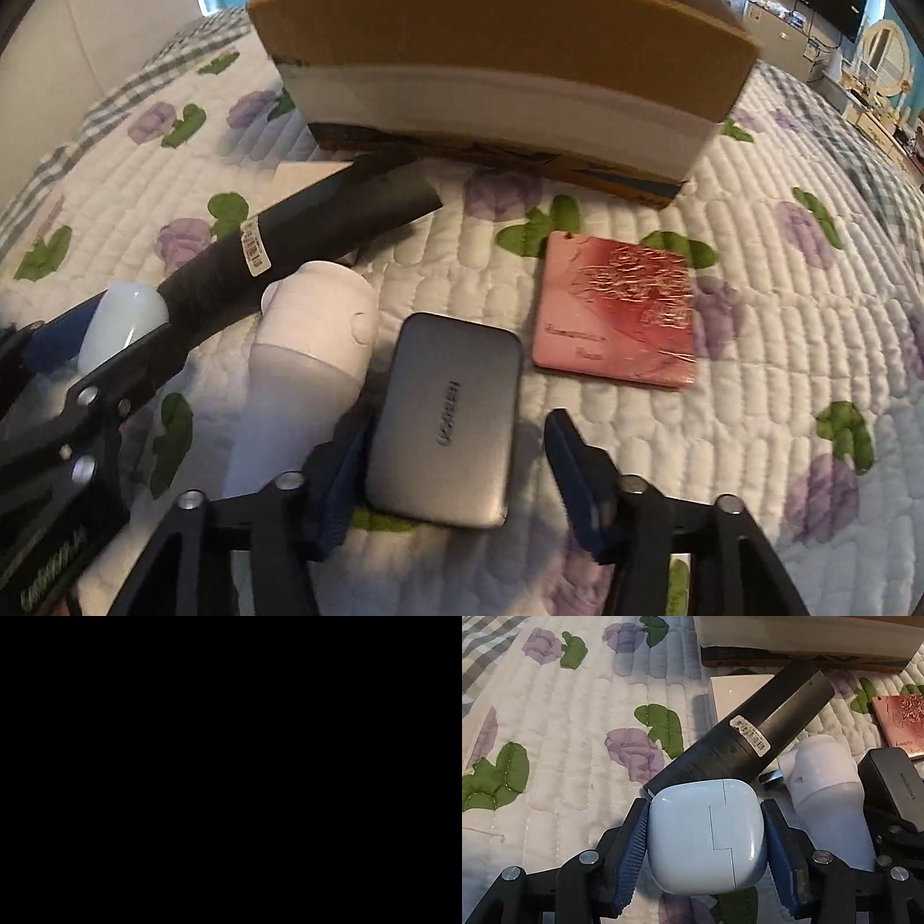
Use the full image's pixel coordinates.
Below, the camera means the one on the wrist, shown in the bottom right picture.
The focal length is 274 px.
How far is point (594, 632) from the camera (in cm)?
21.9
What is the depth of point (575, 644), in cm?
19.8
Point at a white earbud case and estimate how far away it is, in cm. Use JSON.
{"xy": [708, 834], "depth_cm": 9.6}
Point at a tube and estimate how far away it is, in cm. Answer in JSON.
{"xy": [750, 730], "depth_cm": 15.7}
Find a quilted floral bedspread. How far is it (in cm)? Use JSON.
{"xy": [546, 708], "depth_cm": 14.0}
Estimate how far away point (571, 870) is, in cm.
6.6
